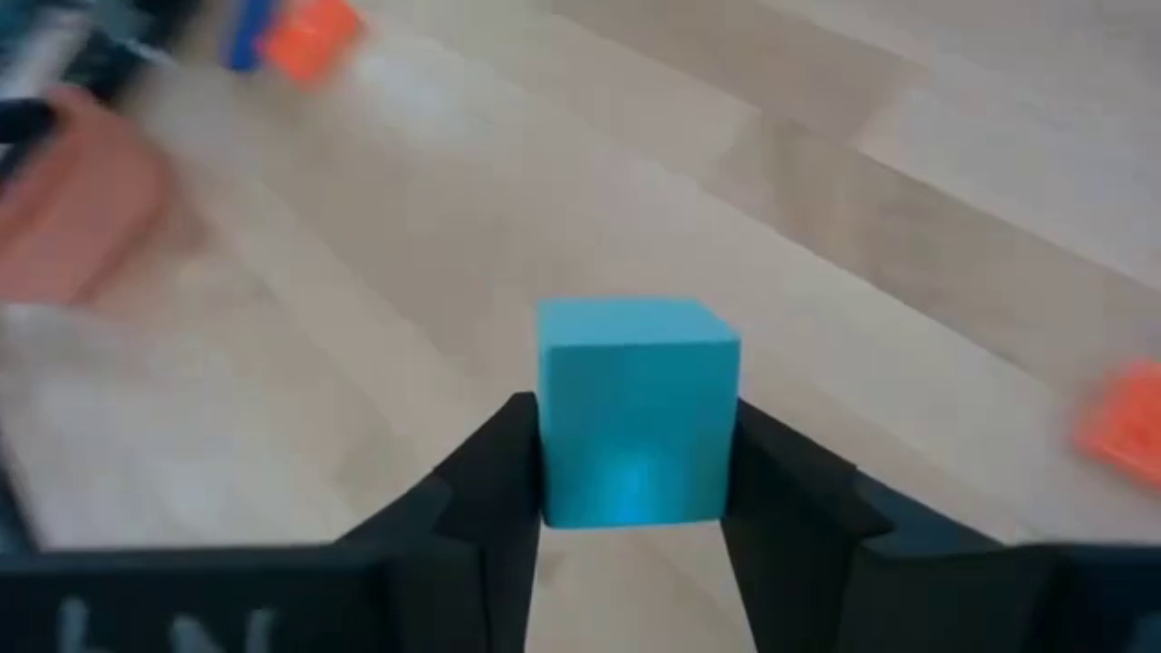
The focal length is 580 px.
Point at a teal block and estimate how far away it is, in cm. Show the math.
Location: (639, 354)
Edges: (539, 412), (735, 412)
Size in the image = 735 − 539 = 196 px
Physical size ≈ 2.9 cm
Depth = focal length × physical size / size in the image = 580 × 2.9 / 196 = 8.6 cm
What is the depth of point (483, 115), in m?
0.348
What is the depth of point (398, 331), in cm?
32.9
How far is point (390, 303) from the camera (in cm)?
33.7
